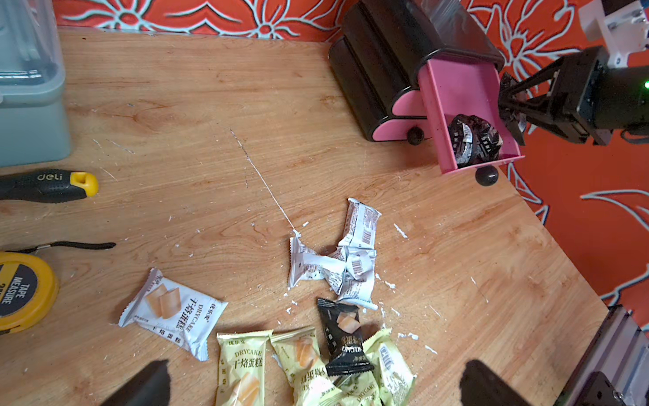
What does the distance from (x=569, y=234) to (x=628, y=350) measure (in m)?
0.224

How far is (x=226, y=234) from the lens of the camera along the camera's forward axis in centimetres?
34.3

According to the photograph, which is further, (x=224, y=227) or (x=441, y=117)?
(x=441, y=117)

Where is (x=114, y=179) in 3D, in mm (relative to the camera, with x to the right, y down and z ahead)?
(-233, -25, 317)

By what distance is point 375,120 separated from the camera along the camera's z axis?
497 mm

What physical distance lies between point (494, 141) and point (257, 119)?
0.360 meters

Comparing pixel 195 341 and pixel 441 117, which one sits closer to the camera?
pixel 195 341

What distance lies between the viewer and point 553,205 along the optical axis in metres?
0.696

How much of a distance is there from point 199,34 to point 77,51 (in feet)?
0.595

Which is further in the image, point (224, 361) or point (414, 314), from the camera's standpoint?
point (414, 314)

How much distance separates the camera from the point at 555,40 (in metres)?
0.623

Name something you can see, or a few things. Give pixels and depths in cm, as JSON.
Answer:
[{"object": "screwdriver", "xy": [26, 185], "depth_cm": 26.1}, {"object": "yellow-green packets", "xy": [241, 379], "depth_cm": 26.1}, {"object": "single white packet", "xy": [172, 311], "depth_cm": 26.7}]

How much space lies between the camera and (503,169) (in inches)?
29.94

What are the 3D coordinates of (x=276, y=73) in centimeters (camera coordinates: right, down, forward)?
(-8.5, -21.4, 52.1)

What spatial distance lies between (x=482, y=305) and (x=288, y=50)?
0.534 metres

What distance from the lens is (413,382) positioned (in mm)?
342

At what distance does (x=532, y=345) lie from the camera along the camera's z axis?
1.517ft

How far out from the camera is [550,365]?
457 mm
